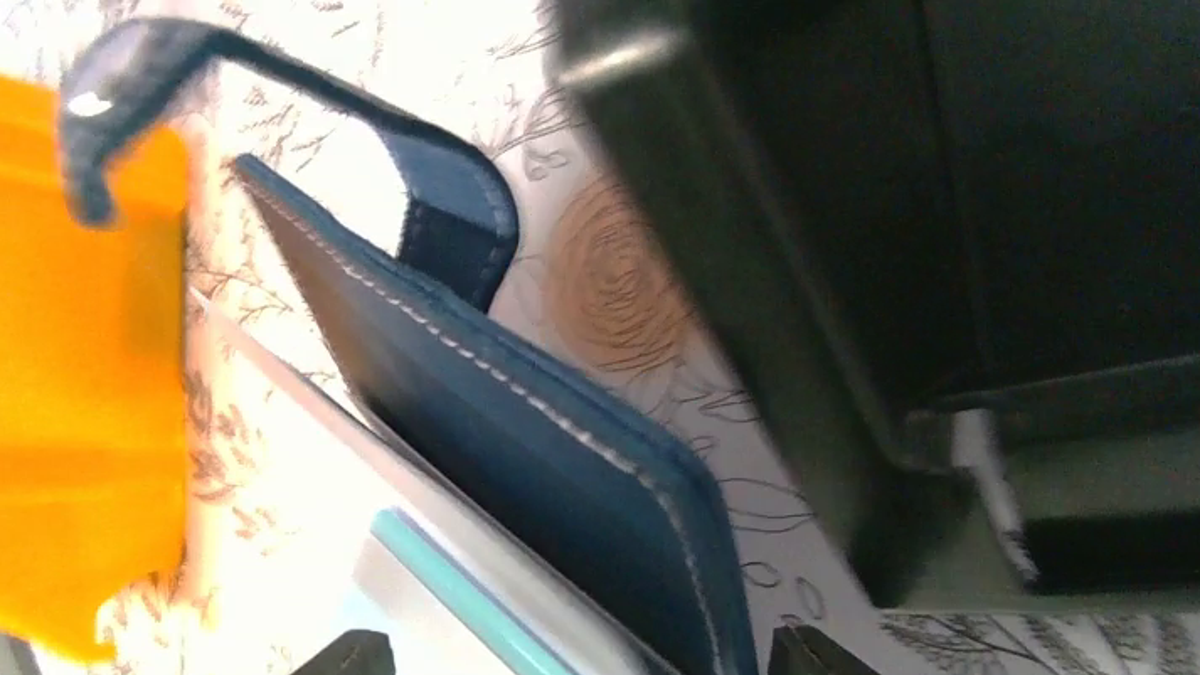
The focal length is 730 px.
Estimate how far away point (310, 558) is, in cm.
19.2
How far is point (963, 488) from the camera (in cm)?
5.9
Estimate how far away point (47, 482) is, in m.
0.20
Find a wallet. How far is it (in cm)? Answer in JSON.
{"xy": [485, 374], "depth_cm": 8.3}
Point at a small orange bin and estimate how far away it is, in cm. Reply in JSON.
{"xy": [19, 307], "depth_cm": 19.8}
